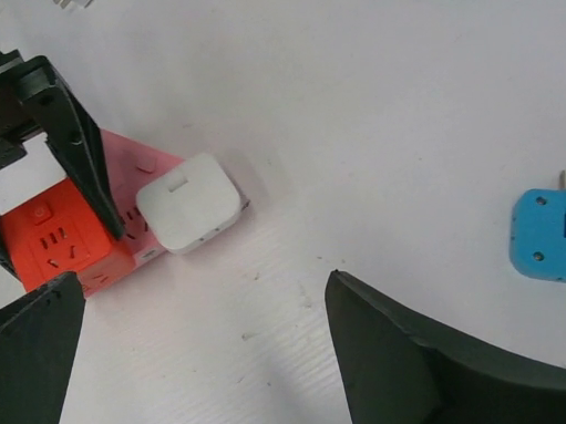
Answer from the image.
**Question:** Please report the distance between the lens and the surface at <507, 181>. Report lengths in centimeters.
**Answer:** 34

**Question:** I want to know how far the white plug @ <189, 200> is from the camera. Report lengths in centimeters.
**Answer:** 32

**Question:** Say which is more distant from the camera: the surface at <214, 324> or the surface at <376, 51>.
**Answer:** surface at <376, 51>

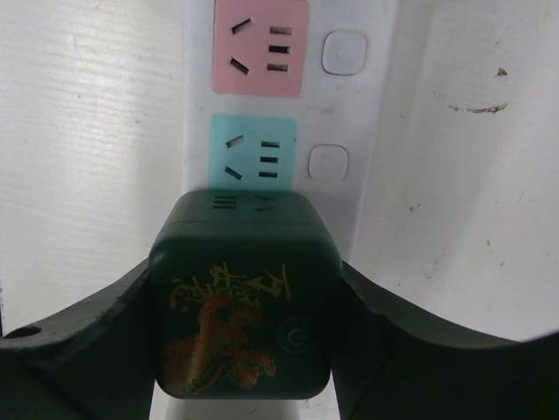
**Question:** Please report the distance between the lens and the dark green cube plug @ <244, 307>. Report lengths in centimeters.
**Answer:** 11

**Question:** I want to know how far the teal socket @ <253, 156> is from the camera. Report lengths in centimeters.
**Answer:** 15

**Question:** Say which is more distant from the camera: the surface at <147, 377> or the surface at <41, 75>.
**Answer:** surface at <41, 75>

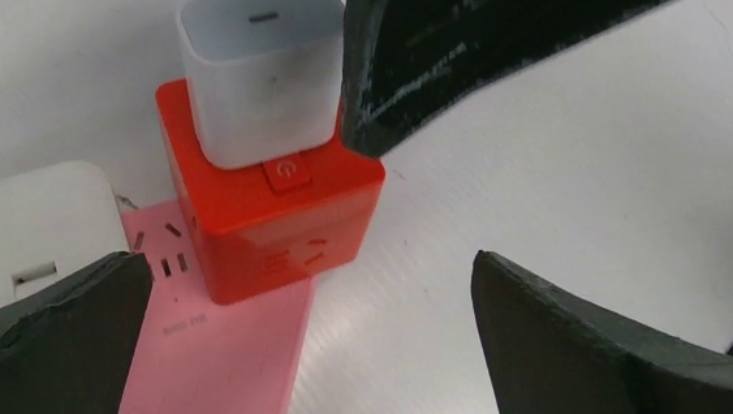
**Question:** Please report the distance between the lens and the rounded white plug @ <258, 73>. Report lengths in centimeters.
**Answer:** 14

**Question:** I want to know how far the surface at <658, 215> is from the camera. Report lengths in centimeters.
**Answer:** 30

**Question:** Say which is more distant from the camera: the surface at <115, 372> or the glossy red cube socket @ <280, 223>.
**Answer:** glossy red cube socket @ <280, 223>

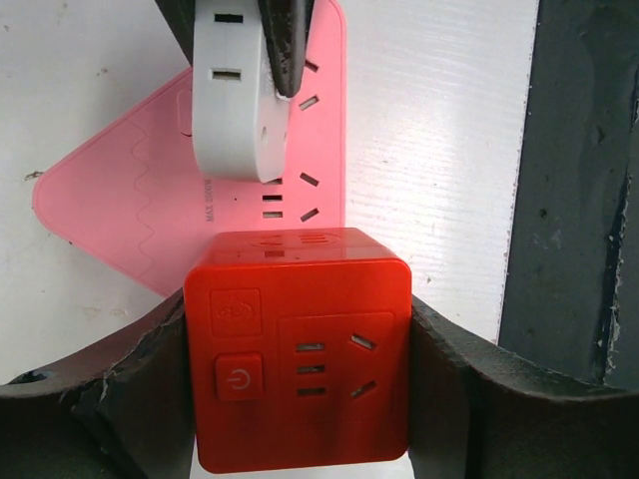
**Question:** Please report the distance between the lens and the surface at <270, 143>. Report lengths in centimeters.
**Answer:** 12

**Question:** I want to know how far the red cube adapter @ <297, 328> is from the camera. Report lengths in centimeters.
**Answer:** 11

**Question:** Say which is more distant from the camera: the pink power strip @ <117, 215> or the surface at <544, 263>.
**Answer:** surface at <544, 263>

